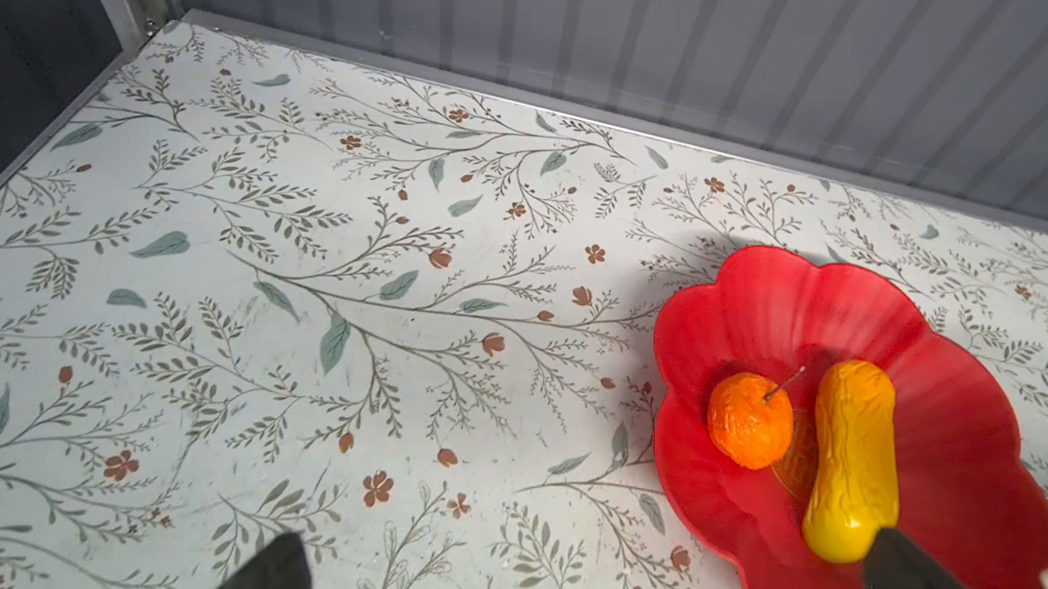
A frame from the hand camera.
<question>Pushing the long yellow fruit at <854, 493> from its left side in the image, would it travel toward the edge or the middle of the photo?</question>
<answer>the edge</answer>
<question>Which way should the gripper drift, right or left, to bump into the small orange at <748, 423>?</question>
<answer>right</answer>
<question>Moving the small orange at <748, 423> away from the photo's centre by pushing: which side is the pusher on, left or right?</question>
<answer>left</answer>
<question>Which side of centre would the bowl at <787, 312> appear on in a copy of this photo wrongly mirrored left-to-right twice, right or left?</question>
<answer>right</answer>
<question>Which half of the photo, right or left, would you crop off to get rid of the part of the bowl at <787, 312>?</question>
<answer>right</answer>
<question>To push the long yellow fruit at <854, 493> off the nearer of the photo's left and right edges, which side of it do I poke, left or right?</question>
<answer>left</answer>
